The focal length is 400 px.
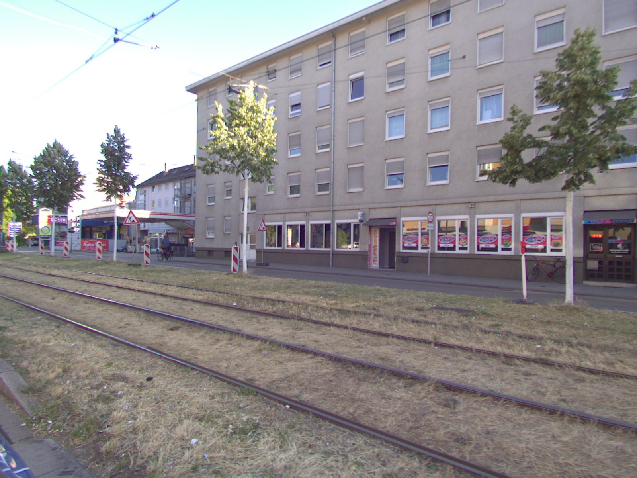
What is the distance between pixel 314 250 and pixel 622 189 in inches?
625

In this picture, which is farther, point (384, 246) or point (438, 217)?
point (384, 246)

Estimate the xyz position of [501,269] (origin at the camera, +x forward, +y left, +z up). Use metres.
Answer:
(18.98, -8.55, -1.40)

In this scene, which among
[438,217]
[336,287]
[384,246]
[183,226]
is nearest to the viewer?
[336,287]

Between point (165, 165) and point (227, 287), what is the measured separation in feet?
224

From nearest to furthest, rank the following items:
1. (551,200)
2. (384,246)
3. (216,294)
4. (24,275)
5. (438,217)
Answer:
(216,294) < (24,275) < (551,200) < (438,217) < (384,246)

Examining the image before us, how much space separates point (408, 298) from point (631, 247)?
12553mm

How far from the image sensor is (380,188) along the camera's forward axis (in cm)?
2293

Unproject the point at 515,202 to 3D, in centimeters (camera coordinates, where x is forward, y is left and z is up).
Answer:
(1862, -906, 163)

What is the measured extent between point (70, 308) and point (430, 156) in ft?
59.8

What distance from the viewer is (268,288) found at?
37.6 ft

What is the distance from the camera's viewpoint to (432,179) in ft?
76.3

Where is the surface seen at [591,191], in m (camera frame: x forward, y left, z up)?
(16.82, -11.24, 1.91)

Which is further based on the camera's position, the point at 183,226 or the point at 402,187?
the point at 183,226

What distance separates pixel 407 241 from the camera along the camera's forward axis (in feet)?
72.3

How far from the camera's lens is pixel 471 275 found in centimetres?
1923

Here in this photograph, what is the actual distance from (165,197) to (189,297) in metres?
62.0

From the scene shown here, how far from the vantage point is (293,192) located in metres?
27.3

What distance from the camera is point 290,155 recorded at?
89.9ft

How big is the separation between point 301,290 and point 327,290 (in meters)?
0.71

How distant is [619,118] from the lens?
8.29 m

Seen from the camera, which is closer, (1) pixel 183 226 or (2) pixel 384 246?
(2) pixel 384 246

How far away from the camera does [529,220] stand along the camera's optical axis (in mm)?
21917
